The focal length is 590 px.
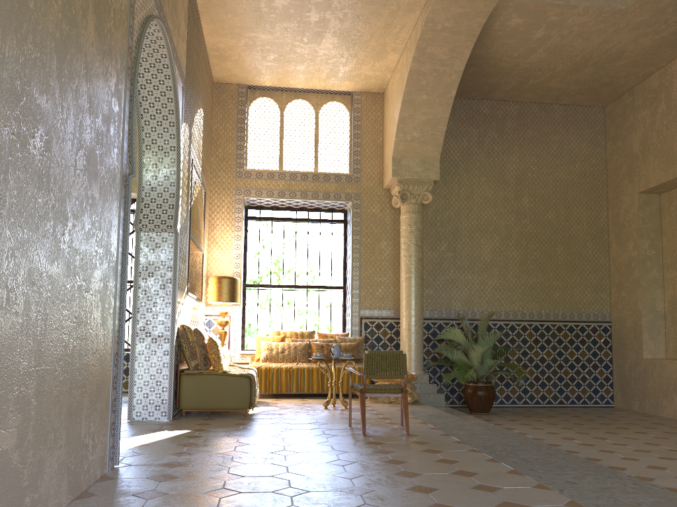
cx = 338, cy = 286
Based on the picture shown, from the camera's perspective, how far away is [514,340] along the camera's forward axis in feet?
51.0

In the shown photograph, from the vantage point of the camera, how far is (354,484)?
551 cm

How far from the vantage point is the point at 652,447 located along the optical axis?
9.76 metres

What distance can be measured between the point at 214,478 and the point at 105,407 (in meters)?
1.27

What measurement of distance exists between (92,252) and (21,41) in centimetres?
198

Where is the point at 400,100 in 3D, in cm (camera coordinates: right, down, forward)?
(144, -434, 1364)

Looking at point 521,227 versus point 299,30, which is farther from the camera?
point 521,227

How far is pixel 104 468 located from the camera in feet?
18.8

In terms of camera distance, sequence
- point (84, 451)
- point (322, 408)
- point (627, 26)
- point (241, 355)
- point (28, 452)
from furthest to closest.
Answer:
point (241, 355) > point (627, 26) > point (322, 408) > point (84, 451) > point (28, 452)

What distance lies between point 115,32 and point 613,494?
6.41 meters

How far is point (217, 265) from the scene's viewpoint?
14.8 m

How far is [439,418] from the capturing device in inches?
406

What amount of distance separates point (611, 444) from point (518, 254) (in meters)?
6.81

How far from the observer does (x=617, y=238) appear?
15744 millimetres

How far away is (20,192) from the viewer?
3.67m

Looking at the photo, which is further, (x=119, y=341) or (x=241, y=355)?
(x=241, y=355)

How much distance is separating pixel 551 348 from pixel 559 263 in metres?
2.33

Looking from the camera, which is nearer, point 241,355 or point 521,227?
point 241,355

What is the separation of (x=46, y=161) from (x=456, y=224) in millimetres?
12701

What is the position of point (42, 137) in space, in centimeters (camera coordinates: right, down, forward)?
(-202, -102, 400)

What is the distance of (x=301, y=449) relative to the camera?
23.5 ft

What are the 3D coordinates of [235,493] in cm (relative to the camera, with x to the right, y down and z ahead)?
(-90, 181, 512)

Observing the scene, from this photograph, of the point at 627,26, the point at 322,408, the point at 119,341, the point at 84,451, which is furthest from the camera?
the point at 627,26
